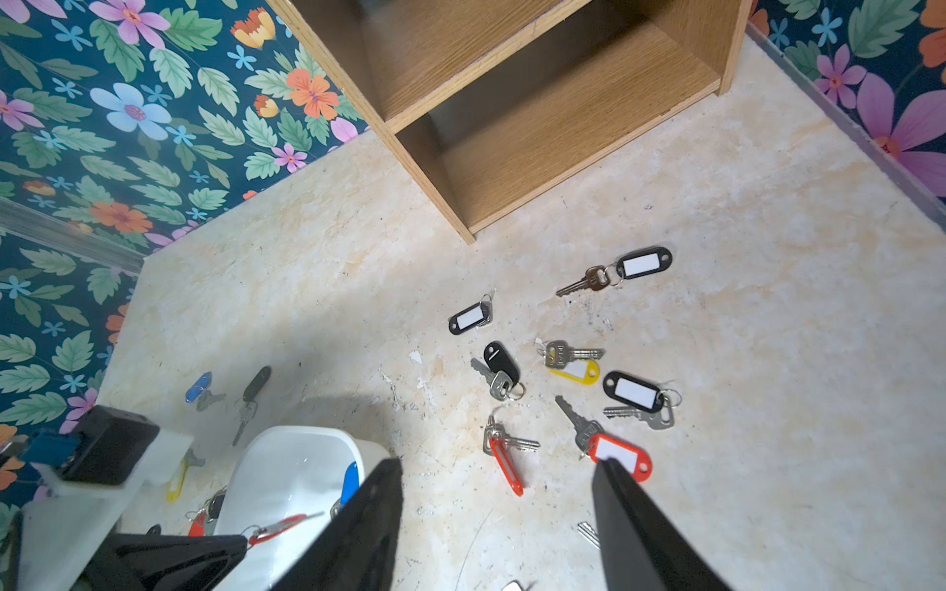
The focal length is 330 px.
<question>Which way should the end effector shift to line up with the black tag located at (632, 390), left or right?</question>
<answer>Right, that's it.</answer>
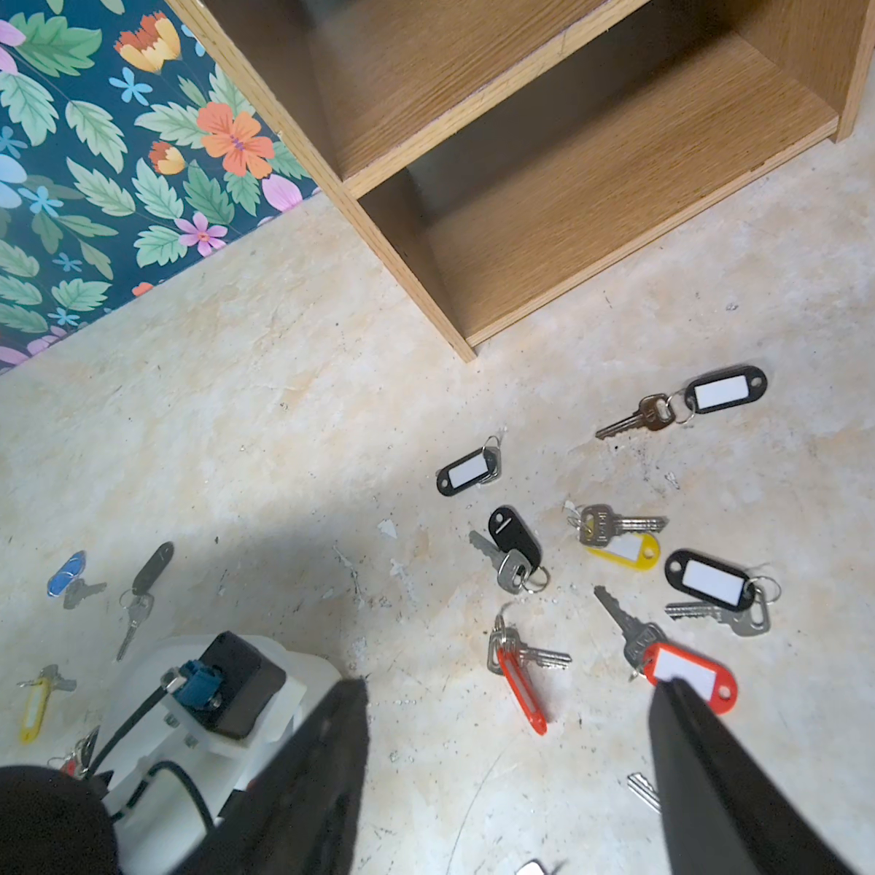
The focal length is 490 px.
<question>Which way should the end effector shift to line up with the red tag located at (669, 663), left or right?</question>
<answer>Right, that's it.</answer>
